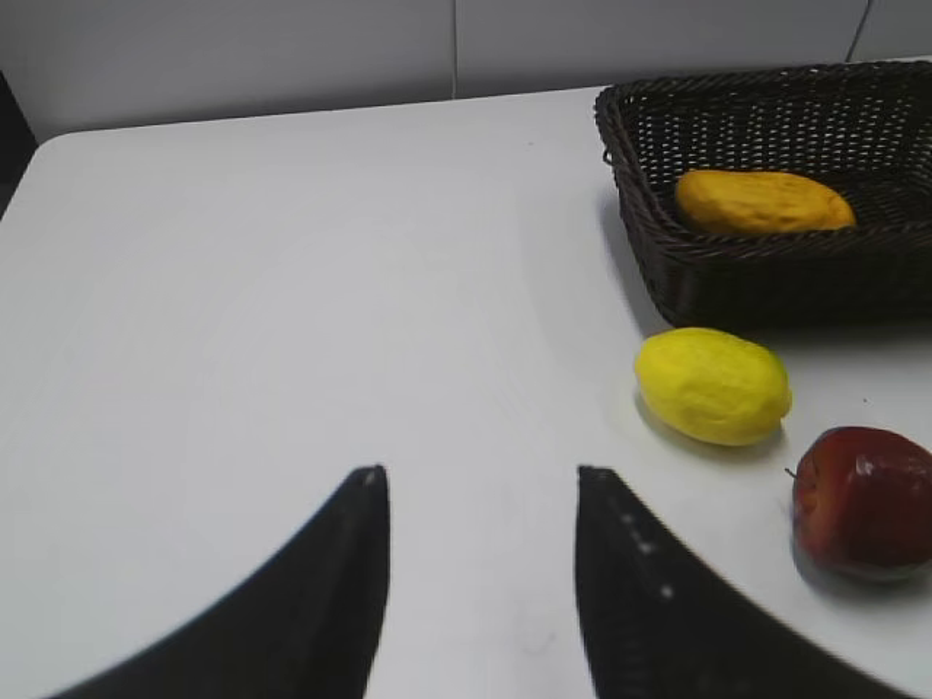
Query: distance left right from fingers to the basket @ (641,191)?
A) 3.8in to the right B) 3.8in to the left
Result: A)
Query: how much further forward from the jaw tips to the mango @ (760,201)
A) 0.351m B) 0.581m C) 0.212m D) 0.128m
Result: A)
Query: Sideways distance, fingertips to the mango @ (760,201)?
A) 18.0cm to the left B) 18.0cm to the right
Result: B)
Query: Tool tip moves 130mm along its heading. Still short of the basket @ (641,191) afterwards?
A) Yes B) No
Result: A)
